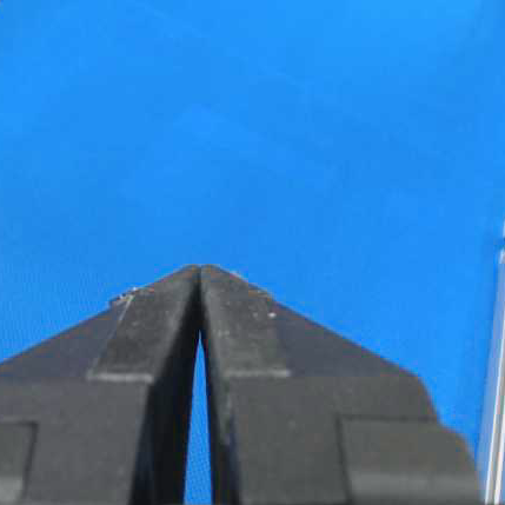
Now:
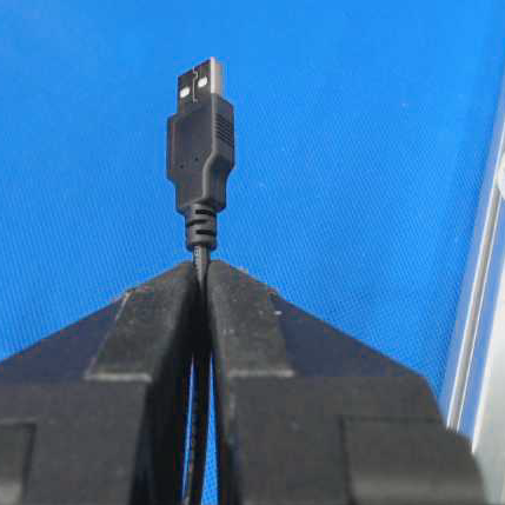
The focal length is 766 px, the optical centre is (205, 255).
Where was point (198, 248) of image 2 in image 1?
moved
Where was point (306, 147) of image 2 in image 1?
hidden
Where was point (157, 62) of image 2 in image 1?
hidden
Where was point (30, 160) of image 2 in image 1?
out of view
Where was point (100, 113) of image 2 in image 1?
hidden
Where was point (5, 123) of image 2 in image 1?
out of view
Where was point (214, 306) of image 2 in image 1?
on the gripper
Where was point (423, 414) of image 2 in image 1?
on the gripper
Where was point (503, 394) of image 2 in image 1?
out of view
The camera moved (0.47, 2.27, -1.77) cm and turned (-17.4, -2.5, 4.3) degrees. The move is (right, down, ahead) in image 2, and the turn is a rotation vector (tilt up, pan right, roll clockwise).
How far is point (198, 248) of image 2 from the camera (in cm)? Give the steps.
Match in image 1: it moved, so can't triangulate
Depth by eye ≈ 14.4 cm
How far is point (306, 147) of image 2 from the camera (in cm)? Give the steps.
Match in image 1: hidden, so can't triangulate
Depth by eye ≈ 26.8 cm
